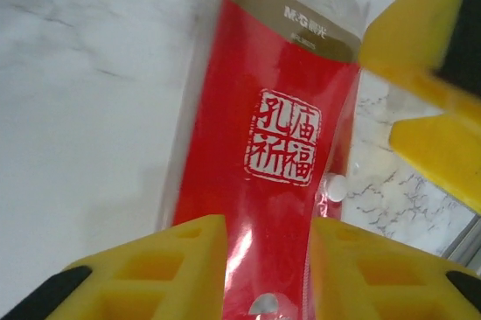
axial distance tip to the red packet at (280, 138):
5.4 centimetres.
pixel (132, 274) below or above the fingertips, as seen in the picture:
Below.
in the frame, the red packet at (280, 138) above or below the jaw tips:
Above.
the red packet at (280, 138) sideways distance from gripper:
0.4 centimetres to the right.
